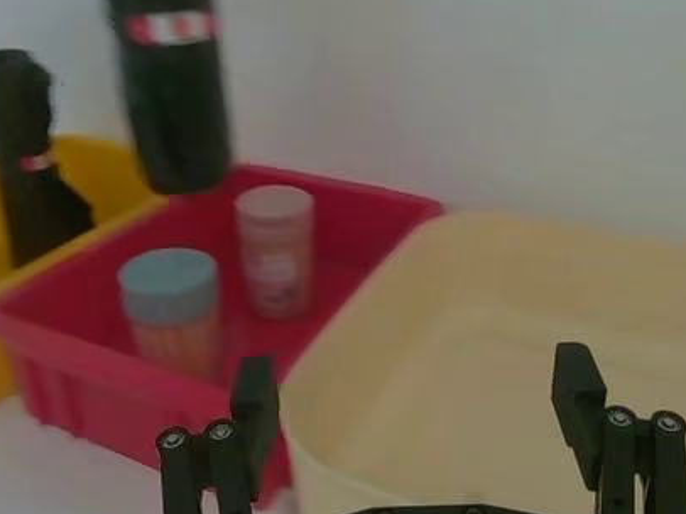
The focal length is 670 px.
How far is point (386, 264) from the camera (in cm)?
37.8
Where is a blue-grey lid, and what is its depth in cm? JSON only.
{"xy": [169, 284], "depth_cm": 34.1}
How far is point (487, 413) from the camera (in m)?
0.386
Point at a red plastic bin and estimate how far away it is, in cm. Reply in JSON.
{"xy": [120, 386], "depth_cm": 30.2}
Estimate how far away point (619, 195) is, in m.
0.437
